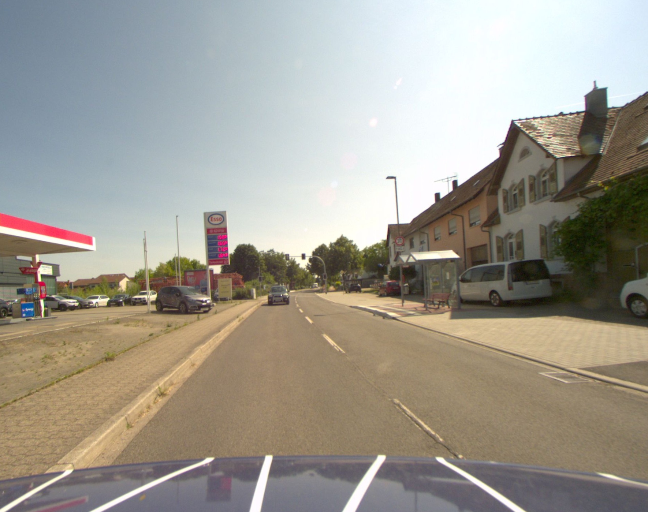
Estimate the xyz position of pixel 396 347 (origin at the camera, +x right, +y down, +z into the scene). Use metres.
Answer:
(1.71, 2.33, 8.63)

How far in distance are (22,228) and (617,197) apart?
23.2 meters

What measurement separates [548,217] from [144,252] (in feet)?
68.4

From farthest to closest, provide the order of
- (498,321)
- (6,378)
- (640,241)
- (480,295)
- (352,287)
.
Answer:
(352,287), (480,295), (640,241), (498,321), (6,378)

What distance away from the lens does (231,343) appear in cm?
952

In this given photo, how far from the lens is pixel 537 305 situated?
15548 mm

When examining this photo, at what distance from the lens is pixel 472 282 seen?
59.5 feet

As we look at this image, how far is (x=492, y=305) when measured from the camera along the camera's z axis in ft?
56.5

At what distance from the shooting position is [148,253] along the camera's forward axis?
699 inches

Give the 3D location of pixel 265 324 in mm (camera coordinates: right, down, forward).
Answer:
(-2706, 3026, 14291)

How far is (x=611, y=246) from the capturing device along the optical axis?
50.2ft

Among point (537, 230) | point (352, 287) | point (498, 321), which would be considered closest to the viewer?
point (498, 321)

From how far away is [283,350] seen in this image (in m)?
8.17

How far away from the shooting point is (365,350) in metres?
8.25

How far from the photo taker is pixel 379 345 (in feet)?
29.0

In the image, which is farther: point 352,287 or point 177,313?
point 352,287

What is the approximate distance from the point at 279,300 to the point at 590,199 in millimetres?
19685

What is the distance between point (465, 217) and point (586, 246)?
1206cm

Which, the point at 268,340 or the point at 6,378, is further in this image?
the point at 268,340

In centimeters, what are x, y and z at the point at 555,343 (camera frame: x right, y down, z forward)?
(505, 201, 829)

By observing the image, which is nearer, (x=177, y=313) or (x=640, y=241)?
(x=640, y=241)

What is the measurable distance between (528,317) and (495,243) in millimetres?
12172

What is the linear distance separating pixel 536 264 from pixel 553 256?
780 millimetres
